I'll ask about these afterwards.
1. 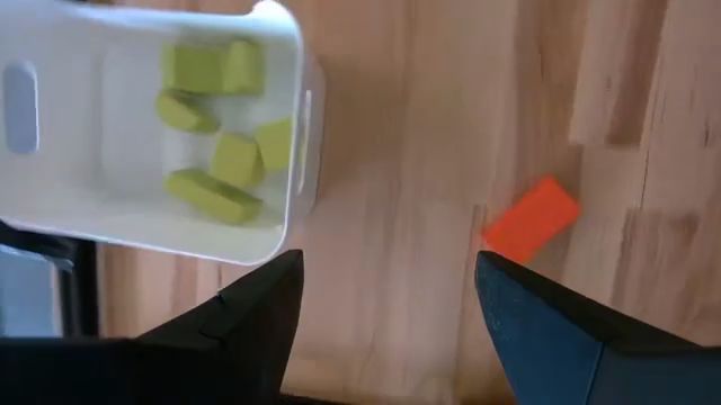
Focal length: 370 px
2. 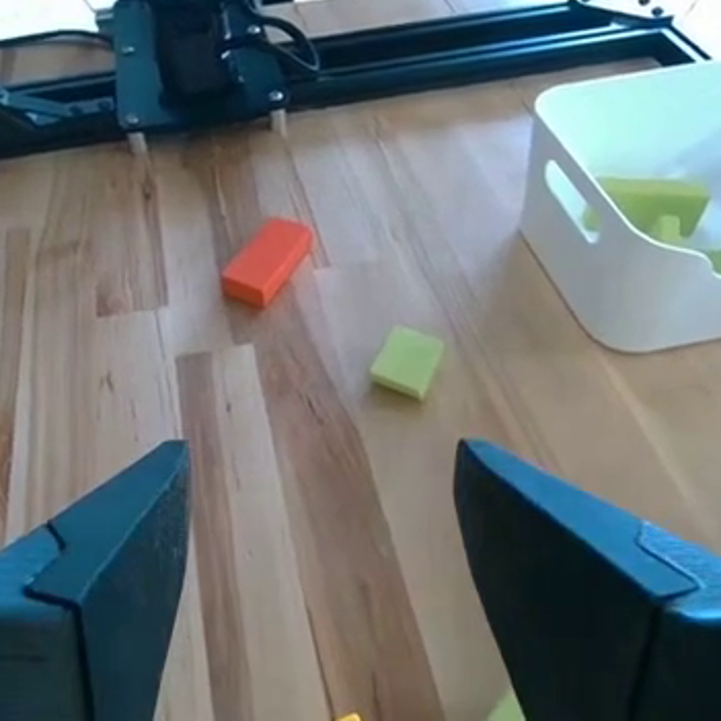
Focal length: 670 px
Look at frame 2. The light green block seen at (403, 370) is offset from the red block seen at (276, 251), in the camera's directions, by 64 mm right, 71 mm down and 67 mm back.
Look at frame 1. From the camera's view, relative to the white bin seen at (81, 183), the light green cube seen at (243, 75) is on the right.
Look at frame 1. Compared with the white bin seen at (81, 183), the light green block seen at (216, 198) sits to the right in the photo.
